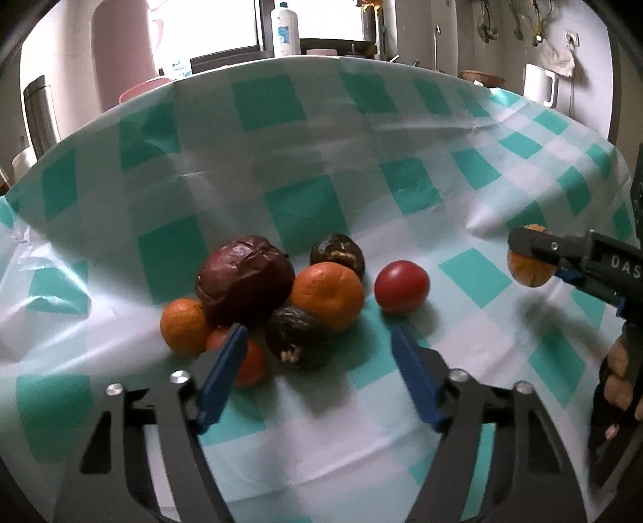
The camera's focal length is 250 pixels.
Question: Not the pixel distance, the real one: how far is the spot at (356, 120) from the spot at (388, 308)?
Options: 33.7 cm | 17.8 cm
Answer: 17.8 cm

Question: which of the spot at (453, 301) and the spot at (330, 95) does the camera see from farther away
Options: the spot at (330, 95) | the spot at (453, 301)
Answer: the spot at (330, 95)

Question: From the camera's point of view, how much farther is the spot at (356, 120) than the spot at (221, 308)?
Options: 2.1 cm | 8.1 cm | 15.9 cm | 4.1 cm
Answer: 8.1 cm

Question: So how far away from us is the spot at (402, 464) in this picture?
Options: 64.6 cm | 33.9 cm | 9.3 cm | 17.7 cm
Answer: 9.3 cm

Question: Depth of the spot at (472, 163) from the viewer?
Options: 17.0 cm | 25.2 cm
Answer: 25.2 cm

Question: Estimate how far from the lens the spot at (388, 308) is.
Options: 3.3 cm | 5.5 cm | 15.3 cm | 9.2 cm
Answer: 15.3 cm

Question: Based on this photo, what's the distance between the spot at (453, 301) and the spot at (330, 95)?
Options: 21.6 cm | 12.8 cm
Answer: 21.6 cm

